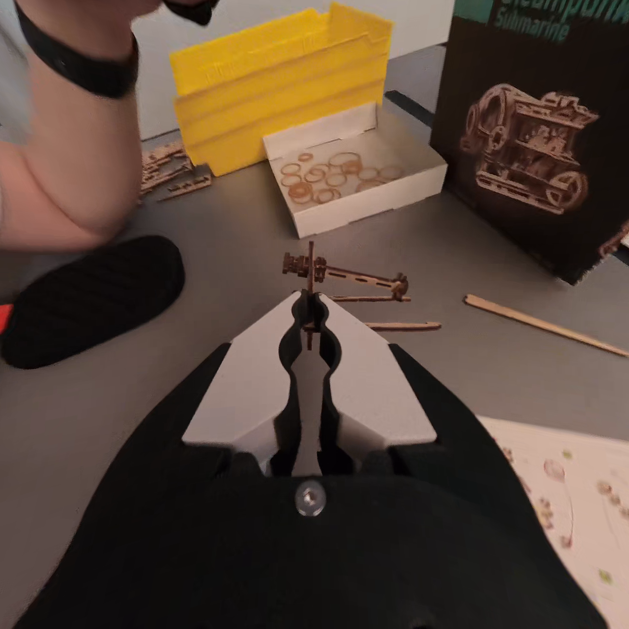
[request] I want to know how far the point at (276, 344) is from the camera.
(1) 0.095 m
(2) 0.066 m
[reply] 1
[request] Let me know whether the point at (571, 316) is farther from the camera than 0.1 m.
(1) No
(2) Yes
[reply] 2
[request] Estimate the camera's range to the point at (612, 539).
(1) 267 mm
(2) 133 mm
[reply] 2
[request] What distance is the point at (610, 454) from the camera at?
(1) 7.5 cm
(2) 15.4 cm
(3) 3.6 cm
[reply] 2
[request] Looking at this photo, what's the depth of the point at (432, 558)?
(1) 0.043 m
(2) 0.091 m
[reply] 1
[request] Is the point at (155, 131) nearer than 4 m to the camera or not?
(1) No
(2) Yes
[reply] 2
